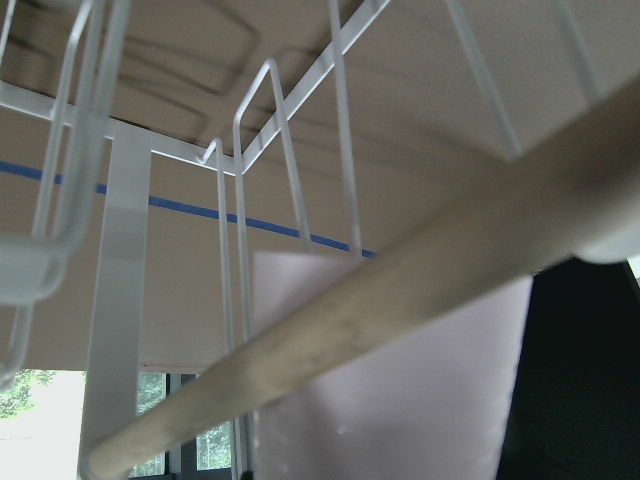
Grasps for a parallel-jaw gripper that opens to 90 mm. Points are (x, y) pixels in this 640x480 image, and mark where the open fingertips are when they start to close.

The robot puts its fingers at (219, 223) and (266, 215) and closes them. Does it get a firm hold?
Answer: Yes

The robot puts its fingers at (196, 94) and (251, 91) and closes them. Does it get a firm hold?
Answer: No

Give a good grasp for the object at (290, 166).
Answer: [[224, 225], [263, 218]]

